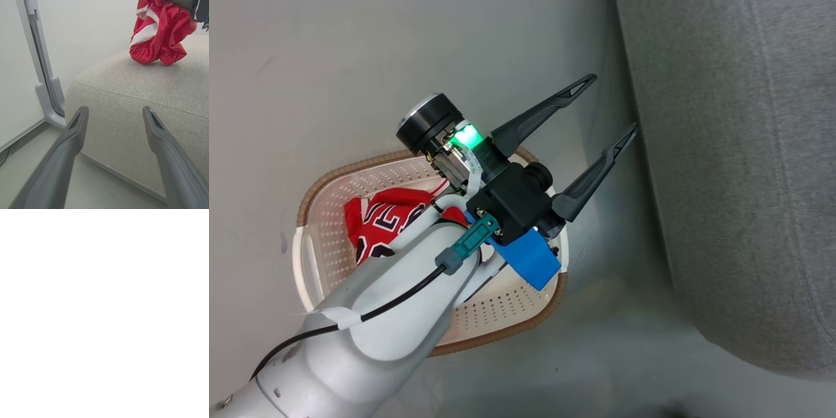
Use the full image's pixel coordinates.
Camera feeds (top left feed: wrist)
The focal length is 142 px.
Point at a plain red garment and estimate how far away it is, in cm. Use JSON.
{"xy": [160, 32], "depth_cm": 30.6}
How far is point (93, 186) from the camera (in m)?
0.46
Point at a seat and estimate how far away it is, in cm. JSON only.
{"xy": [195, 96], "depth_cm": 25.7}
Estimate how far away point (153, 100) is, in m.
0.27
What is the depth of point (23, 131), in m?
0.56
